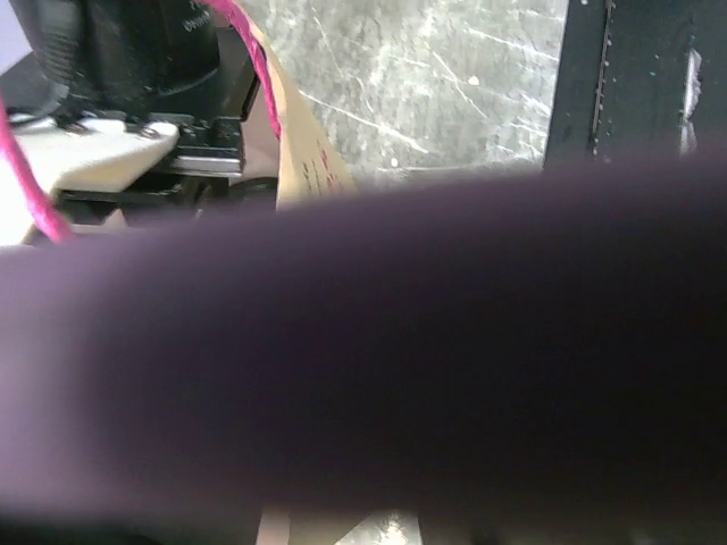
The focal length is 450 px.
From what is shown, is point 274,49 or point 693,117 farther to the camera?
point 274,49

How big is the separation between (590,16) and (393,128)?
20.1cm

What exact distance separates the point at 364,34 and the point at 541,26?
0.586 feet

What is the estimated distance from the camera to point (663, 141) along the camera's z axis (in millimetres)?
352

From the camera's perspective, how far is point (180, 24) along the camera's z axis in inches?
5.24

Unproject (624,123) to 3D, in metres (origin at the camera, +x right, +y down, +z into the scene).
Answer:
(0.218, -0.127, 0.366)

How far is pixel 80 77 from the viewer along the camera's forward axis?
0.129 meters

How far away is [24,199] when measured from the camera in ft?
0.310

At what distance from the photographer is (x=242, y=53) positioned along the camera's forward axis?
167 millimetres

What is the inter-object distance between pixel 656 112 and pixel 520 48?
133 millimetres

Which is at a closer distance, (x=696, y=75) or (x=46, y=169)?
(x=46, y=169)

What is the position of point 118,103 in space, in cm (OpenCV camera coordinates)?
(-7.4, -5.2, 13.4)

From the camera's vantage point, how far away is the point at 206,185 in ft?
0.519

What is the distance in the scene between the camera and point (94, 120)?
0.130m

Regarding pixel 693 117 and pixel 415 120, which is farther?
pixel 415 120

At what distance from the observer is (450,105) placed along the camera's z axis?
0.423 m

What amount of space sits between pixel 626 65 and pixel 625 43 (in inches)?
0.83

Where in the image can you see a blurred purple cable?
[364, 342]
